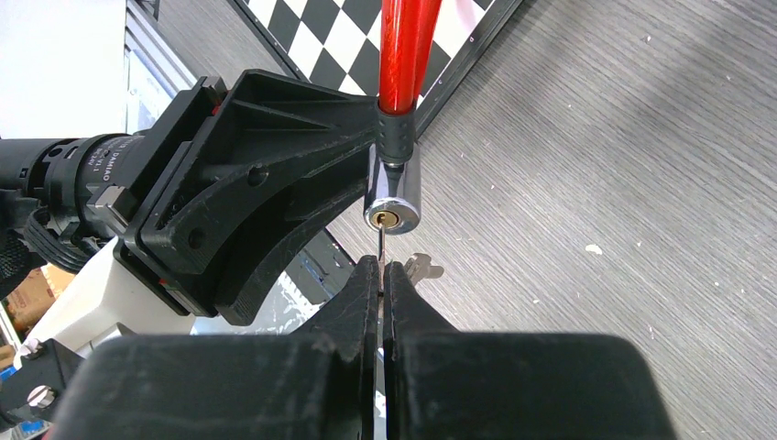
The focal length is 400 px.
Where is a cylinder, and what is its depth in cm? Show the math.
Location: (392, 197)
Edge pixels: (367, 189), (420, 192)
Size in pixels = sqrt((420 - 367)**2 + (192 - 189)**2) = 53 px
Actual size ~ 2.2 cm
Distance = focal length * actual size / size in pixels = 400 * 2.2 / 53 = 16.6 cm
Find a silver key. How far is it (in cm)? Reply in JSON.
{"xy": [419, 268], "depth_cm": 16.5}
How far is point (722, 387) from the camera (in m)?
0.245
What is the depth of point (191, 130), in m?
0.172
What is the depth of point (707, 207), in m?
0.225
